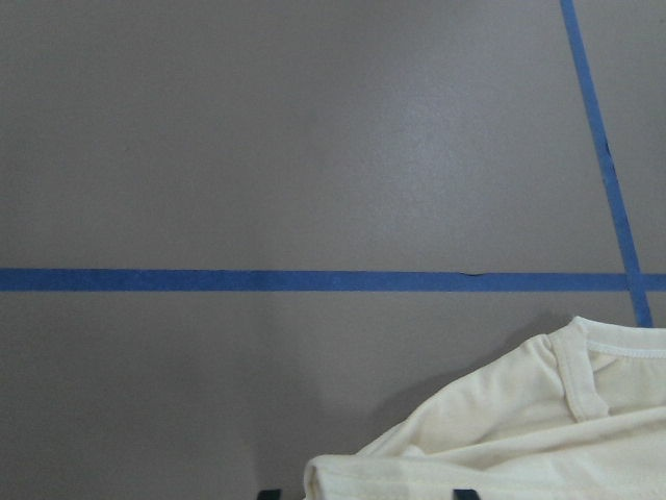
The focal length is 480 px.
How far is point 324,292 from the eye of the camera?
0.755 ft

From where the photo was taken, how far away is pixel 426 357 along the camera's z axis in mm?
229

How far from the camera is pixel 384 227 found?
24.6cm

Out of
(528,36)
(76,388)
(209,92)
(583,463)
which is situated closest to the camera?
(76,388)

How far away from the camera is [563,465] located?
218 millimetres

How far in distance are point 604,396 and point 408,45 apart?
0.216 metres

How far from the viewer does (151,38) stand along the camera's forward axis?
0.833ft

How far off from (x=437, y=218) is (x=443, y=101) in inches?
2.86

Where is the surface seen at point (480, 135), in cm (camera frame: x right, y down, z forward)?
(8.3, -6.6, 27.4)

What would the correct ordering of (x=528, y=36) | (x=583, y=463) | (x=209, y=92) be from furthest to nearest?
(x=528, y=36), (x=209, y=92), (x=583, y=463)

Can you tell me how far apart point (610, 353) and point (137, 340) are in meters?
0.222

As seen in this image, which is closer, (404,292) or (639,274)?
(404,292)

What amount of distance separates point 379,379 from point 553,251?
0.120 m

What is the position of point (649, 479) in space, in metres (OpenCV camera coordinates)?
(0.146, 0.104, 0.221)

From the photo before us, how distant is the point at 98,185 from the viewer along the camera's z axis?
0.225 metres

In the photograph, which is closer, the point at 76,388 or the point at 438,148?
the point at 76,388

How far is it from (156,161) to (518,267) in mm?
191

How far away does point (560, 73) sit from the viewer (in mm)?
300

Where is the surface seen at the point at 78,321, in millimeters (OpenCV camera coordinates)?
(-108, 29, 206)

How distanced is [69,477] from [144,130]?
15.6cm

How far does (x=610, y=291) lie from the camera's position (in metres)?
0.260

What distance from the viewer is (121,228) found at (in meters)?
0.221
